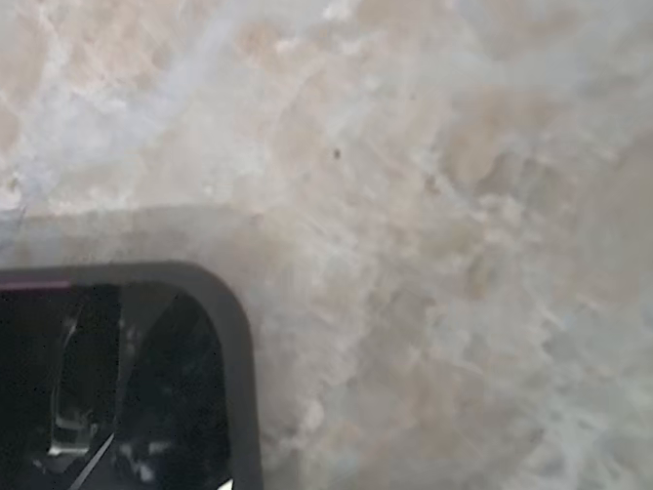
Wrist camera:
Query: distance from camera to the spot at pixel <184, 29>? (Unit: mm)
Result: 108 millimeters
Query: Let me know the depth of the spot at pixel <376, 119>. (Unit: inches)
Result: 4.1 inches
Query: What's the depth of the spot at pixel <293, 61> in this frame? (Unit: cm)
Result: 10.5 centimeters
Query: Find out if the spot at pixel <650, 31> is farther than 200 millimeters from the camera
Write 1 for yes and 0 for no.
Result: 0
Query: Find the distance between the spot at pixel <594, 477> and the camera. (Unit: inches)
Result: 4.0 inches
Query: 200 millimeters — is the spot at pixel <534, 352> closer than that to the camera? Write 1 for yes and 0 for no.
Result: 1
